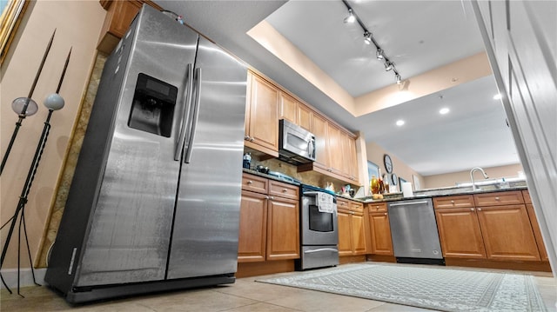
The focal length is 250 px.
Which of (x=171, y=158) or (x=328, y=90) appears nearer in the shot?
(x=171, y=158)

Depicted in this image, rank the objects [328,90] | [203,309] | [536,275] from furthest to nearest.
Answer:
[328,90], [536,275], [203,309]

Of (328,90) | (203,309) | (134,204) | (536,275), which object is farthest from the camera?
(328,90)

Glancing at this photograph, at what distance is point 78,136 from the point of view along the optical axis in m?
1.92

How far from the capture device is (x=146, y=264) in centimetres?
137

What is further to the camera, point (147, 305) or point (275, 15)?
point (275, 15)

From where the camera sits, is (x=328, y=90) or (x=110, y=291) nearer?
(x=110, y=291)

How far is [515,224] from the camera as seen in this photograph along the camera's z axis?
9.64 ft

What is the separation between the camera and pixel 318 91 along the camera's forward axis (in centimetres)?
365

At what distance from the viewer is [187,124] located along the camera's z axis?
169cm

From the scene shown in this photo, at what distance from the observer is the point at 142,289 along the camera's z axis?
53.1 inches

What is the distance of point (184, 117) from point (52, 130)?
1029 millimetres

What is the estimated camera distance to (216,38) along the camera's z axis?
2750 mm

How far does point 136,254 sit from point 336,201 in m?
2.63

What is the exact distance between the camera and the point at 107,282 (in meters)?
1.23

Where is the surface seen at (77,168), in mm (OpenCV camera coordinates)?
(-1427, 87, 1765)

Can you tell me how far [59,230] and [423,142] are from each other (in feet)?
21.8

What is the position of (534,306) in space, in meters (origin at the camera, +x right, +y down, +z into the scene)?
(1.26, 0.74, 1.22)

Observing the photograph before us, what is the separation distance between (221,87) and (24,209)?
1.56 meters

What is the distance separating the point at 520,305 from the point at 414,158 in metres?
6.69

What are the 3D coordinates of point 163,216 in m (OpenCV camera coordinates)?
(-0.69, 0.36, 1.48)

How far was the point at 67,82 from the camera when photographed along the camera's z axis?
1.95 m

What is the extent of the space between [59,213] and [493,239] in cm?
442
